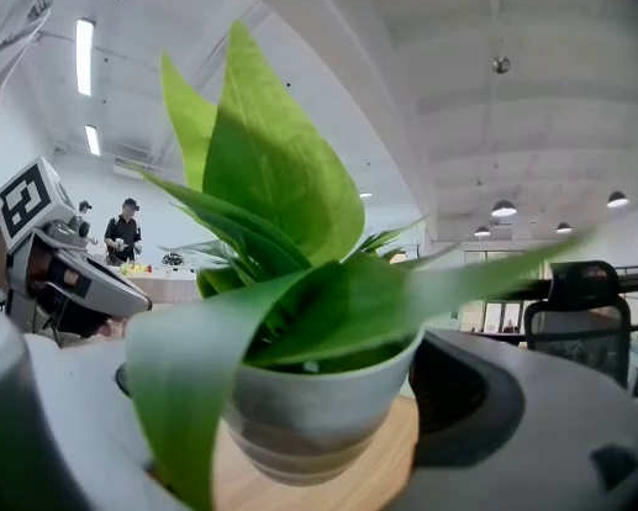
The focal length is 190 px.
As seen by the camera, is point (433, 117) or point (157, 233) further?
point (157, 233)

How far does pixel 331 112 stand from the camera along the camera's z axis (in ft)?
8.92

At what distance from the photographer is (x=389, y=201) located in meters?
5.43

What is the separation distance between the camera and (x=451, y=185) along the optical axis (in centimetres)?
442.8

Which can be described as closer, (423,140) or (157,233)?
(423,140)

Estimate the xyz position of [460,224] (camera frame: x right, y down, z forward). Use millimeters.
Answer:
(4779, -966, 5373)

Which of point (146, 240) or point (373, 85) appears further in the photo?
point (146, 240)

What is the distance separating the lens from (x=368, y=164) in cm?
439.0

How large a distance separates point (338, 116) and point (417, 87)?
1.42 m

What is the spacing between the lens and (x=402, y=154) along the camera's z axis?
5.305ft

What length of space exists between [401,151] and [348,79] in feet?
3.10

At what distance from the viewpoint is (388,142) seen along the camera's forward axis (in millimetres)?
1449

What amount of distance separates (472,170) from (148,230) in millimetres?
8557

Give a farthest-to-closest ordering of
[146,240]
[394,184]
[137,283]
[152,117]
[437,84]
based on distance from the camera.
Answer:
[394,184]
[146,240]
[152,117]
[437,84]
[137,283]

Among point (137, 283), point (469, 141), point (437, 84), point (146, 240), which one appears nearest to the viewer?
point (137, 283)

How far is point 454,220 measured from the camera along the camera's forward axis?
18.037 ft

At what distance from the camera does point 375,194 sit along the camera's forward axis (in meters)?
5.86

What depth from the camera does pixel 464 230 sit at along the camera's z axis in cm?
530.6

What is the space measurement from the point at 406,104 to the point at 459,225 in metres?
4.75

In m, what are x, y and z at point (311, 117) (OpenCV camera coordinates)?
(-0.111, -2.508, 2.864)

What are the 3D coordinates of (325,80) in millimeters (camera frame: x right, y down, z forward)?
(126, -2545, 2053)

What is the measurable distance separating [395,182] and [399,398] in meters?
5.72

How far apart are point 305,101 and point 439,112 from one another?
2.31 m
